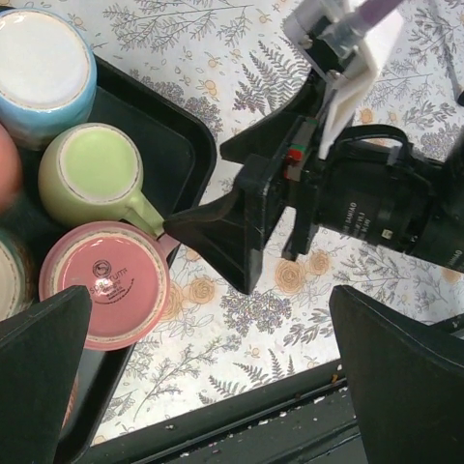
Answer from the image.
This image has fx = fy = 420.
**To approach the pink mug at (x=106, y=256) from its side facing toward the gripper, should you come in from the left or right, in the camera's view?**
right

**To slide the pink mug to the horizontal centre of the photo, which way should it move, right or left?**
right

